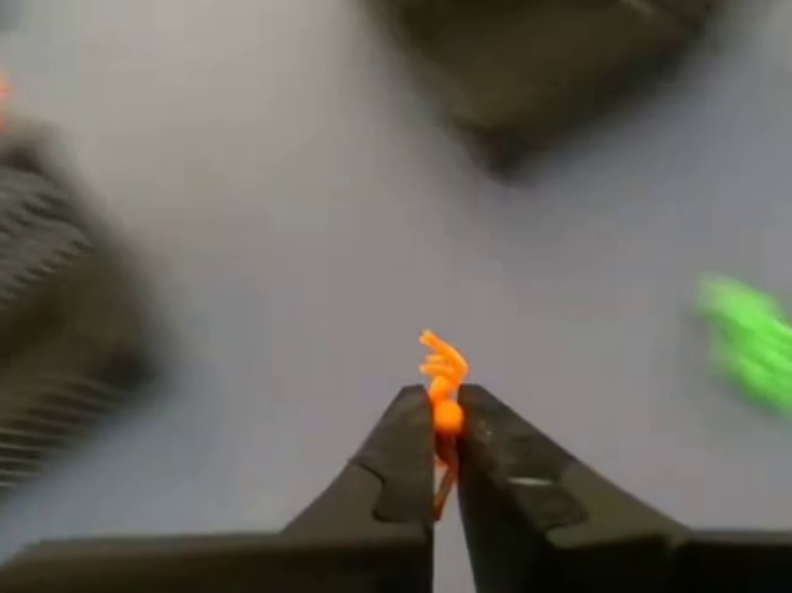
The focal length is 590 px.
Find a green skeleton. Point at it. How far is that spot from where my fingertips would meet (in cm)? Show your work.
Where the fingertips would meet: pixel (441, 420), depth ≈ 10.9 cm
Green skeleton: pixel (774, 360), depth ≈ 15.2 cm
Forward = object depth − fingertip depth = 15.2 − 10.9 = 4.3 cm
Right of the fingertips ≈ 9.1 cm
Down from the fingertips ≈ -0.8 cm
Straight-line distance = √(forward² + right² + down²) = √(4.3² + 9.1² + (-0.8)²) = 10.1 cm
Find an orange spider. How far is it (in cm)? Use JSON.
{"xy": [445, 422], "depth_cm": 9.4}
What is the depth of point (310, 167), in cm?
23.6
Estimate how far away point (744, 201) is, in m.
0.17
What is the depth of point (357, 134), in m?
0.24
